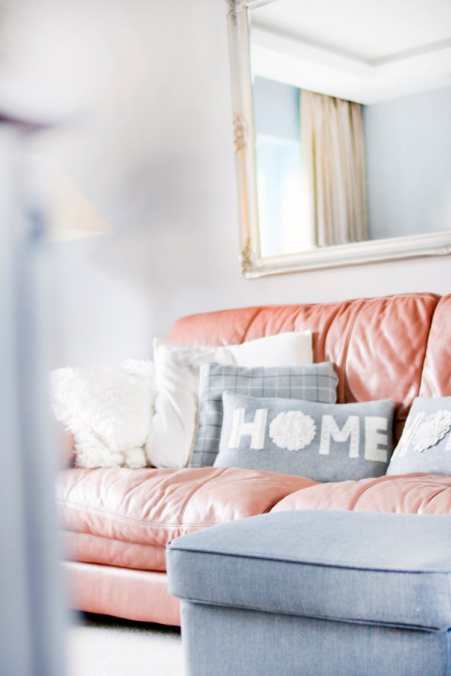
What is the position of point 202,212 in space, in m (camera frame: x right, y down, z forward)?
(-0.10, -0.52, 3.14)

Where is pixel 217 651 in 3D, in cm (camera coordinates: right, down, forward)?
(-1, 51, 123)

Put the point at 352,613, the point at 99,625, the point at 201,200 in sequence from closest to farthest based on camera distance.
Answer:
1. the point at 352,613
2. the point at 99,625
3. the point at 201,200

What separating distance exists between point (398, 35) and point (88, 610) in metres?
2.07

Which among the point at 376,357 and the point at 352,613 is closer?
the point at 352,613

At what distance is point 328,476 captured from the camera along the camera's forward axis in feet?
6.66

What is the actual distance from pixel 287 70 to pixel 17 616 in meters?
2.78

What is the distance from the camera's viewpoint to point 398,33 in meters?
2.56

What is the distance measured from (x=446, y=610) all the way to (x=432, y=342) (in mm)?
1272

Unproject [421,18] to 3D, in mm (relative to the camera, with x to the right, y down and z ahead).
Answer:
(653, -1066, 2514)

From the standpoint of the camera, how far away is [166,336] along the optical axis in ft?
10.3

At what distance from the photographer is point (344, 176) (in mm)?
2688

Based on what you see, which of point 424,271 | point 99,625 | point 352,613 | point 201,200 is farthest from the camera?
point 201,200

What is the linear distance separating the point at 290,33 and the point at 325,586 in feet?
7.50

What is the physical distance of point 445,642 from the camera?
102 cm

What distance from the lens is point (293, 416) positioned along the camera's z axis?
2129mm

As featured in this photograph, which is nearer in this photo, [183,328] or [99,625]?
[99,625]

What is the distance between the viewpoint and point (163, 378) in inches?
97.2

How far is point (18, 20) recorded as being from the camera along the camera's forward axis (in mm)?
249

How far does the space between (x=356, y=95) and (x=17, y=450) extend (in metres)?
2.60

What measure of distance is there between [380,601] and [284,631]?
0.63 feet

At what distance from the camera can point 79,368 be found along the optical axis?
7.78ft

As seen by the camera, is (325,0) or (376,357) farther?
(325,0)
